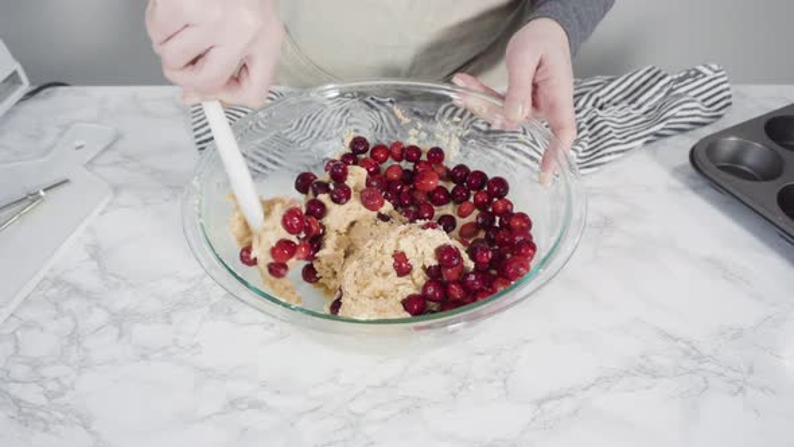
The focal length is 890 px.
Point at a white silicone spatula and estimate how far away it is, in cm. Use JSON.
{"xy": [234, 166], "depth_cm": 57.0}
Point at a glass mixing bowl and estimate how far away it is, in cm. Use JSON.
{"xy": [385, 121], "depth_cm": 68.2}
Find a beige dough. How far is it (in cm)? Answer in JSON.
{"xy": [351, 252], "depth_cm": 60.4}
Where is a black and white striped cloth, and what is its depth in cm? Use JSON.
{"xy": [606, 109], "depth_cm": 74.3}
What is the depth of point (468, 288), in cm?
55.7
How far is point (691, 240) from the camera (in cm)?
65.7
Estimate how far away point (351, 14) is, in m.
0.738
